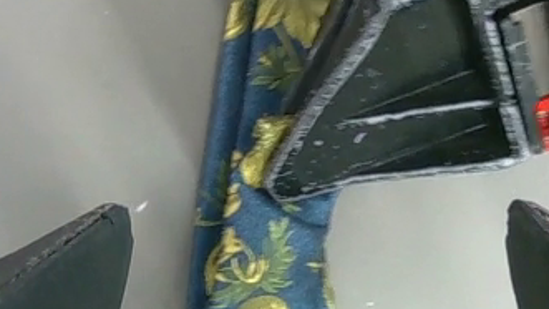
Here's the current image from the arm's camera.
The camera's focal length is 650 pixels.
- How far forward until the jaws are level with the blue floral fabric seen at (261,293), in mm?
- 10mm
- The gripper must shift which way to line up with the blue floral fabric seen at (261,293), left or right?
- Left
